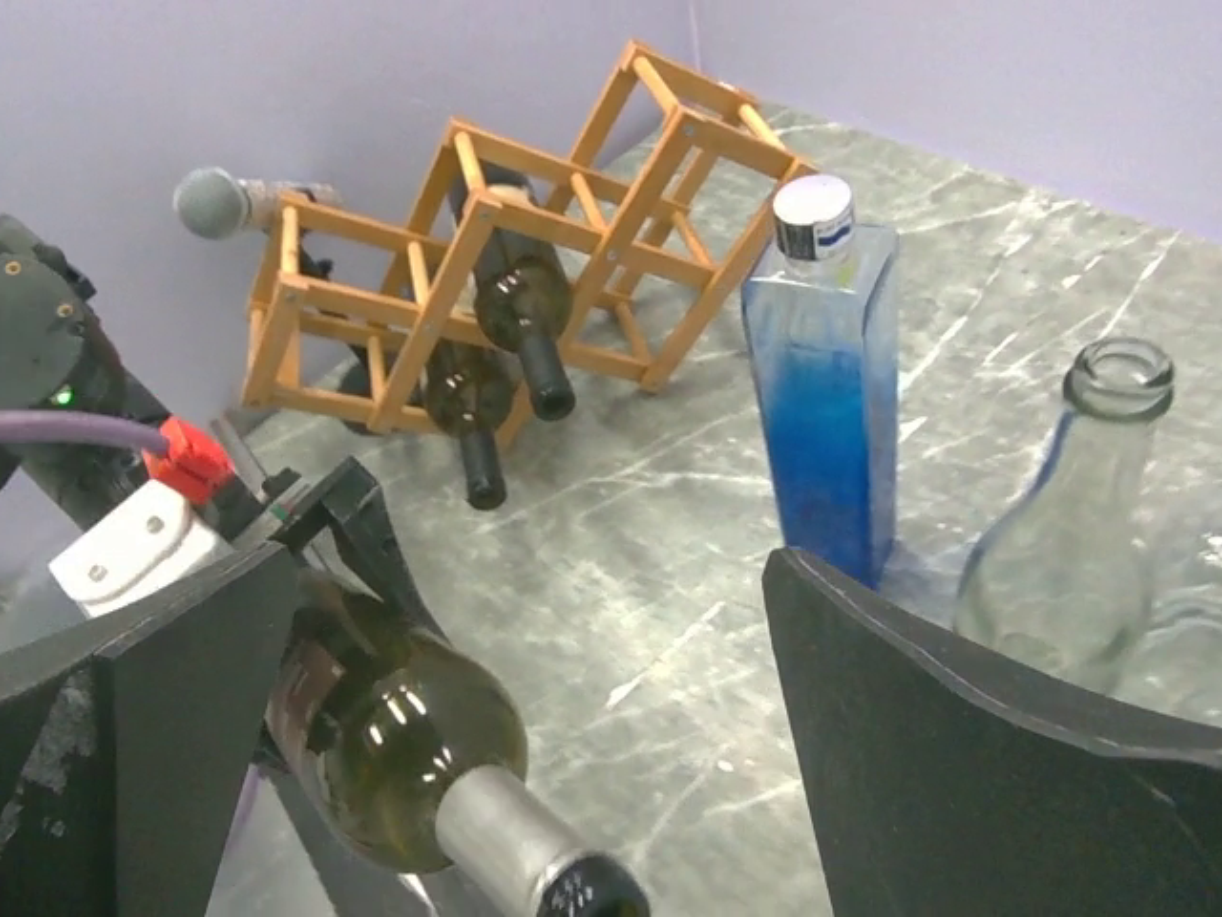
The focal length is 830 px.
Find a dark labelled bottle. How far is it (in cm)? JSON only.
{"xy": [396, 725], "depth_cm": 25.9}
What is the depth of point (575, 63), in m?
0.938
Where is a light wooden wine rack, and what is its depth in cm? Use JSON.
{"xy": [711, 132], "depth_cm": 56.8}
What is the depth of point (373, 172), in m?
0.863
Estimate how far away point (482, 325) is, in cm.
62.2
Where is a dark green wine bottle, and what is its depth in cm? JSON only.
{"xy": [470, 390], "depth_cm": 66.7}
